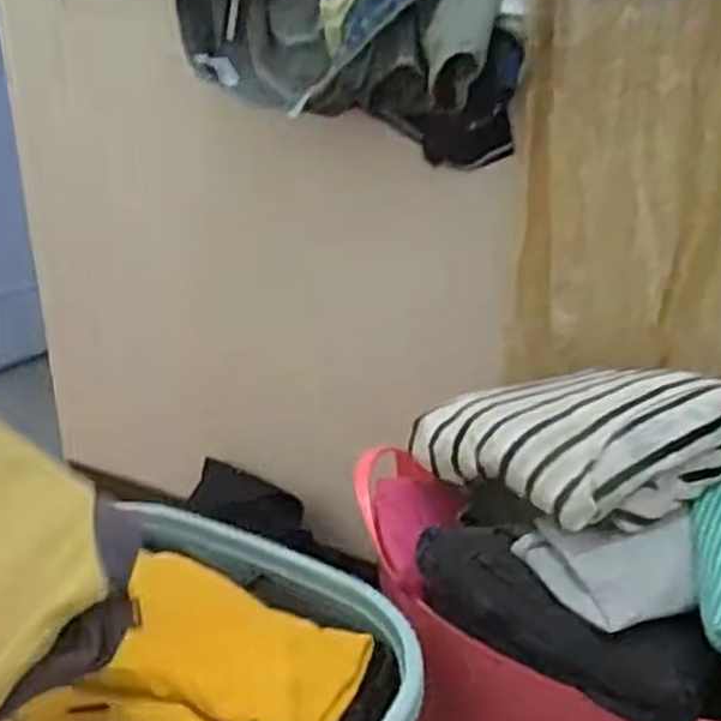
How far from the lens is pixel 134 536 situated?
0.557 metres

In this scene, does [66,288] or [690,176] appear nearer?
[690,176]

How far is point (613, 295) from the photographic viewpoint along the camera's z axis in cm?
91.9

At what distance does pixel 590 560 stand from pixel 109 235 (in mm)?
870

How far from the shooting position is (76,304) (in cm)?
133.3

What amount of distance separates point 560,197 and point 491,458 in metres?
0.288

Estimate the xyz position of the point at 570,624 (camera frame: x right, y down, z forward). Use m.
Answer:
(0.151, 0.190, 0.669)

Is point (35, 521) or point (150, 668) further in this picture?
point (150, 668)

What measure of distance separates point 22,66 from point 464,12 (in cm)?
63.2

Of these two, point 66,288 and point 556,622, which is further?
point 66,288

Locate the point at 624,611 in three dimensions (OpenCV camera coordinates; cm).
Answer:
(18.0, 17.2, 63.7)

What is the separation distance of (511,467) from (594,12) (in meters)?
0.402

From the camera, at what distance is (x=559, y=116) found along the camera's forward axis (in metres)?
0.869

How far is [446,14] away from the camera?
86.1 cm

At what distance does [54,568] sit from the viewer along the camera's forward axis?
518 mm

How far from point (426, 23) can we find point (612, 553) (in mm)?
512

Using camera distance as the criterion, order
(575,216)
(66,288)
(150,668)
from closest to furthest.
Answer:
(150,668) < (575,216) < (66,288)

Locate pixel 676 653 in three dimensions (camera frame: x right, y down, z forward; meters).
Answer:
(0.216, 0.202, 0.642)

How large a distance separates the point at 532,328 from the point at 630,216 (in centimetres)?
15.6

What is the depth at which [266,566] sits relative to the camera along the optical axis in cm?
77.9

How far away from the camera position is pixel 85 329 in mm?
1341

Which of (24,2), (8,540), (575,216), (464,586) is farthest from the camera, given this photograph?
(24,2)

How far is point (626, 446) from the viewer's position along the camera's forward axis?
686 millimetres
